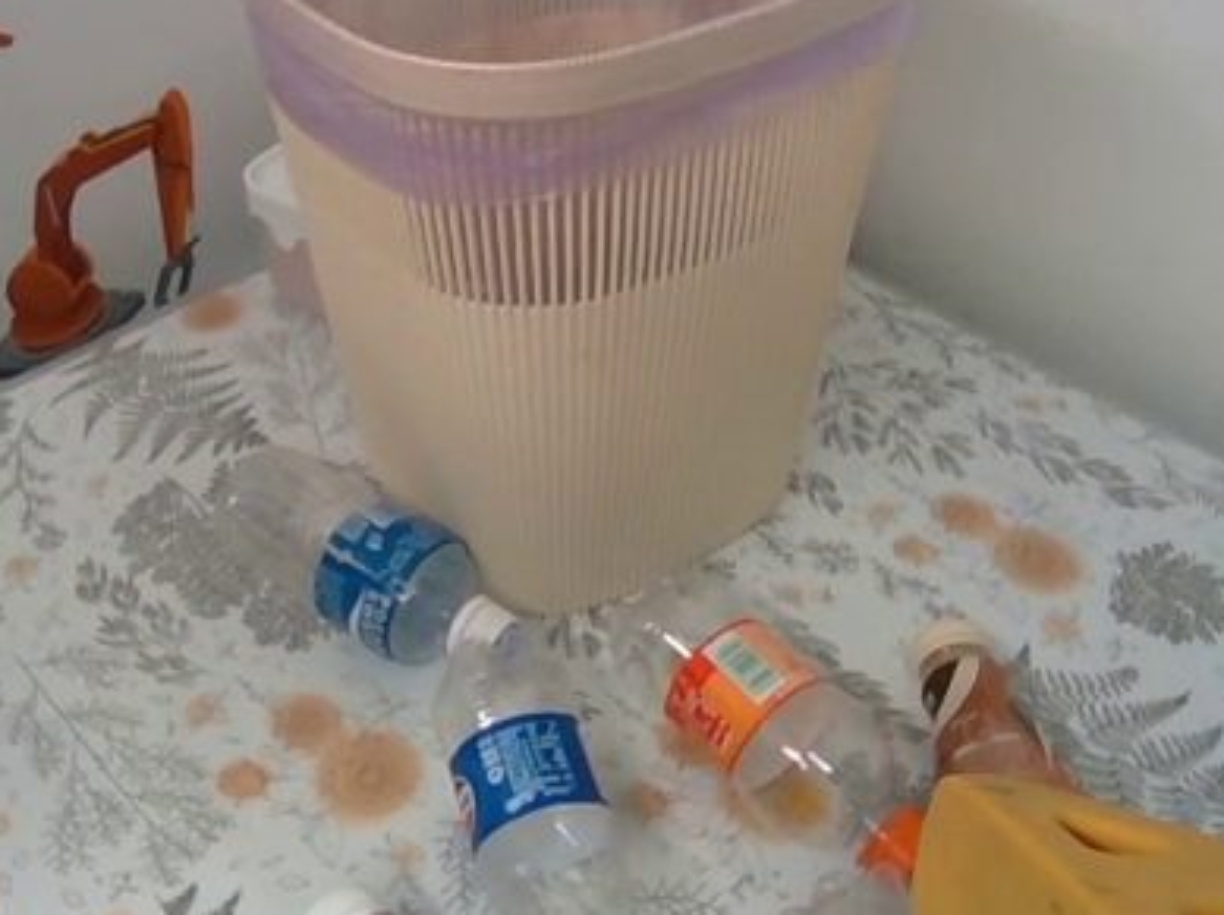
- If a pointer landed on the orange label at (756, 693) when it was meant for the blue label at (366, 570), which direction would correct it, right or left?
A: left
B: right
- A
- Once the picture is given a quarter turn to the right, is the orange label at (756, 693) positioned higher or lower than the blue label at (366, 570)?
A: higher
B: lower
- B
